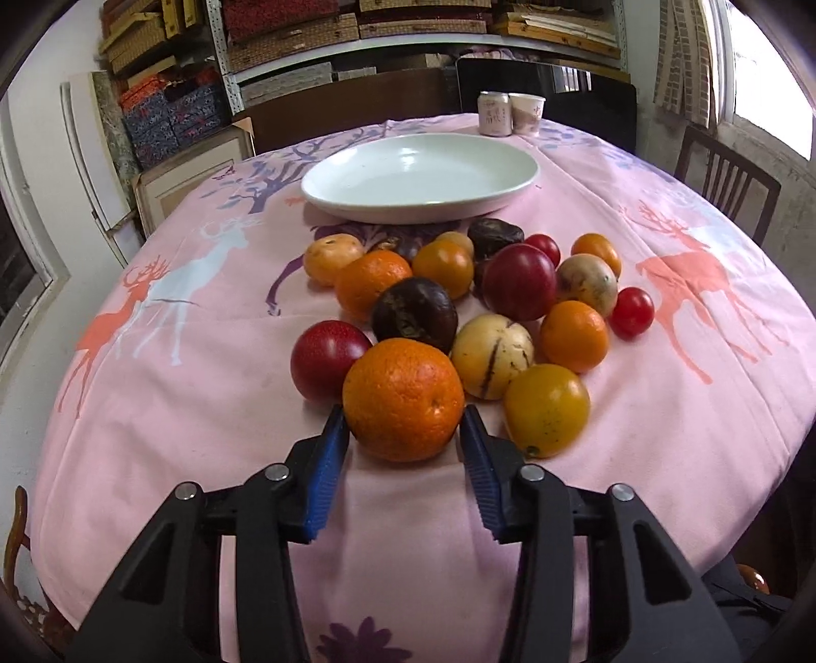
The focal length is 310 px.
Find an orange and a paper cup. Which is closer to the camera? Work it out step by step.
Orange: pixel (403, 397), depth ≈ 10.0 cm
Paper cup: pixel (528, 106), depth ≈ 43.7 cm
Compare the depths: 10.0 < 43.7
Closer to the camera: orange
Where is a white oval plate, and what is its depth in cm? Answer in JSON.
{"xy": [423, 178], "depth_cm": 33.0}
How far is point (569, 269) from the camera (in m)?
0.157
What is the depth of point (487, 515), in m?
0.075
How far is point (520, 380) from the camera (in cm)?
11.8
